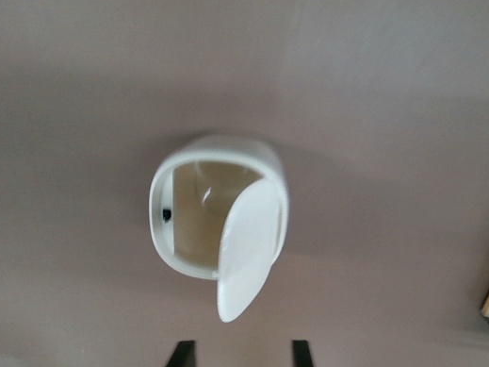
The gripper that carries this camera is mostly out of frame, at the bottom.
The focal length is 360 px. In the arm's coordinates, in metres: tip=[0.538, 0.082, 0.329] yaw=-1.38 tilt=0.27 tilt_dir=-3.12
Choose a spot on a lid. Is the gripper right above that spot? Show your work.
Lid: at (249, 244)
Spot straight below the gripper: (268, 202)
Offset right in the image ≈ -0.015 m
Offset up in the image ≈ -0.026 m
Image right, in the arm's axes = (cos(yaw), sin(yaw)) = (cos(-1.38), sin(-1.38)) = (0.190, -0.982)
Image up, in the arm's axes = (-sin(yaw), cos(yaw)) = (0.982, 0.190)
Move = offset right × image right + offset up × image up = -0.015 × (0.190, -0.982) + (-0.026) × (0.982, 0.190) = (-0.028, 0.010) m
Goal = tip + move = (0.538, 0.082) + (-0.028, 0.010) = (0.510, 0.092) m
Distance to move = √((-0.028)² + 0.010²) = 0.030 m
Lined up (within 0.02 m)? 0.030 ≥ 0.02, so no
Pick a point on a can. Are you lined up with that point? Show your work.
Can: at (216, 208)
Spot straight below the gripper: (268, 202)
Offset right in the image ≈ -0.074 m
Offset up in the image ≈ -0.049 m
Image right, in the arm's axes = (cos(yaw), sin(yaw)) = (cos(-1.38), sin(-1.38)) = (0.190, -0.982)
Image up, in the arm's axes = (-sin(yaw), cos(yaw)) = (0.982, 0.190)
Move = offset right × image right + offset up × image up = -0.074 × (0.190, -0.982) + (-0.049) × (0.982, 0.190) = (-0.062, 0.063) m
Goal = tip + move = (0.538, 0.082) + (-0.062, 0.063) = (0.476, 0.145) m
Distance to move = √((-0.062)² + 0.063²) = 0.088 m
Lined up (within 0.02 m)? 0.088 ≥ 0.02, so no
